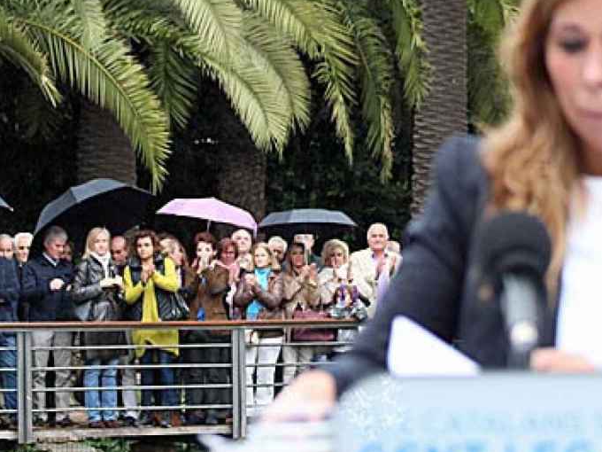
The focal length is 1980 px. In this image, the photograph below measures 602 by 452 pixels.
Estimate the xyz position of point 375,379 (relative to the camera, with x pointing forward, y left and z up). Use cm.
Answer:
(189, -7, -15)

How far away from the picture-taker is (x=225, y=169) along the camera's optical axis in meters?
25.5

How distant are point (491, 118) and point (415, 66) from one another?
5.04 ft

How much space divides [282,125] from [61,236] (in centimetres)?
574

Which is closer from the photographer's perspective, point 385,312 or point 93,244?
point 385,312

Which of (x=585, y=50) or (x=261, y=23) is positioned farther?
(x=261, y=23)

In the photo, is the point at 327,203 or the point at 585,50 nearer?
the point at 585,50

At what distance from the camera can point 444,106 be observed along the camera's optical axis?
67.7ft

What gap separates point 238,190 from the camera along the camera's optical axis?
25.3 meters

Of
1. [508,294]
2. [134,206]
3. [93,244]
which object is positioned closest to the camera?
[508,294]

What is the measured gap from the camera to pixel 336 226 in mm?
22079

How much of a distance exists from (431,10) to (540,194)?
1858cm

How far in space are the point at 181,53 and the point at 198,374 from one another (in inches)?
217

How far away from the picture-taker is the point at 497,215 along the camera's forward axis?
6.76 feet

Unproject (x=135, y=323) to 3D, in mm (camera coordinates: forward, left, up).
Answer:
(15202, 1276, -752)

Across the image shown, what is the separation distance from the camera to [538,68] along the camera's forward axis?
2.17 meters

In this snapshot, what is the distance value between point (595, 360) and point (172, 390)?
14219mm

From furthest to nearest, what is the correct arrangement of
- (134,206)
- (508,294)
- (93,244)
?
(134,206)
(93,244)
(508,294)

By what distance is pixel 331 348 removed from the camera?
51.8 feet

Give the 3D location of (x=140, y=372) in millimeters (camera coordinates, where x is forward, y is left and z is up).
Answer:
(16156, 1313, -1197)

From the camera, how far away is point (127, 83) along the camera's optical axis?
62.8 ft

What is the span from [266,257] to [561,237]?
1346 centimetres

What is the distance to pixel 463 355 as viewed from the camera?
2069 millimetres
